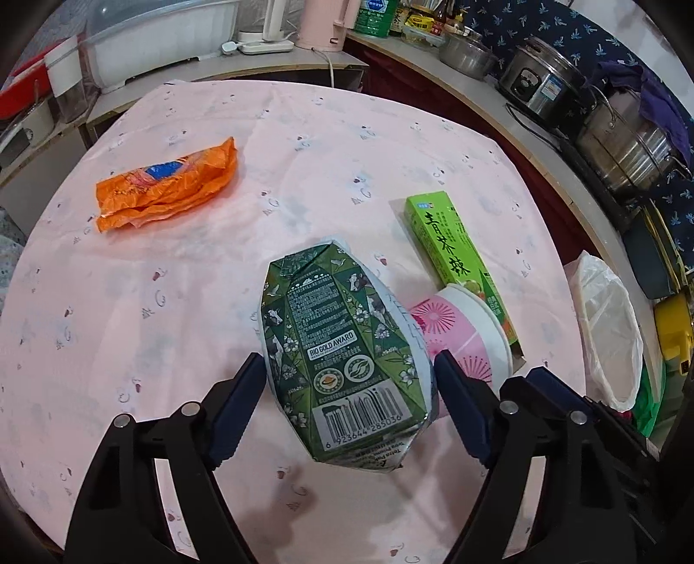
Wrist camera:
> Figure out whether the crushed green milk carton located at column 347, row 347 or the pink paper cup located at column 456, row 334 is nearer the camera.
the crushed green milk carton
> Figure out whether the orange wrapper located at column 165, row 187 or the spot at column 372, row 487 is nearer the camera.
the spot at column 372, row 487
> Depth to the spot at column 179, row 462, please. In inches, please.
about 1.9 in
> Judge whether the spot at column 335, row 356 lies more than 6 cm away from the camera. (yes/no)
yes
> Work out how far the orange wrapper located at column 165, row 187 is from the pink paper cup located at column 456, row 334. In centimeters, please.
about 24.5 cm
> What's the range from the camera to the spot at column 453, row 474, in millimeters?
about 140 mm
